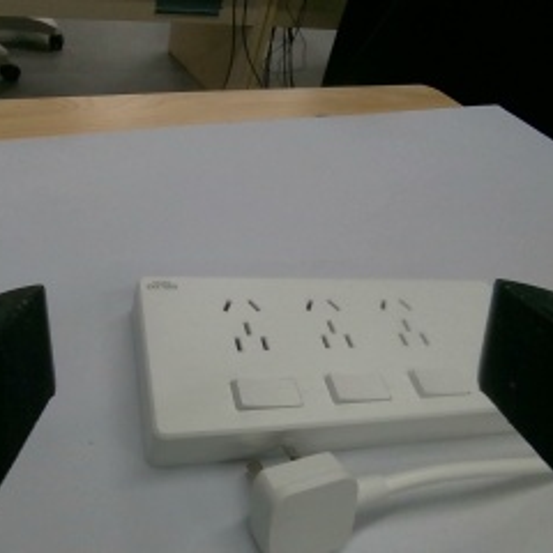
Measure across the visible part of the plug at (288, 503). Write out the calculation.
Actual size ≈ 3.9 cm
Endpoints: (250, 503), (355, 503)
Apparent size = 355 − 250 = 105 px
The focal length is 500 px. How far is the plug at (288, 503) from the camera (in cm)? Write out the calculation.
Depth = focal length × actual size / apparent size = 500 × 3.9 / 105 = 18.6 cm
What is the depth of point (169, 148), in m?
0.385
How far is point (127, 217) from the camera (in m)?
0.313
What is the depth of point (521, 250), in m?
0.386
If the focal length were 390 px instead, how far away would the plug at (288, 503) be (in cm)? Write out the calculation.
Depth = focal length × actual size / apparent size = 390 × 3.9 / 105 = 14.5 cm
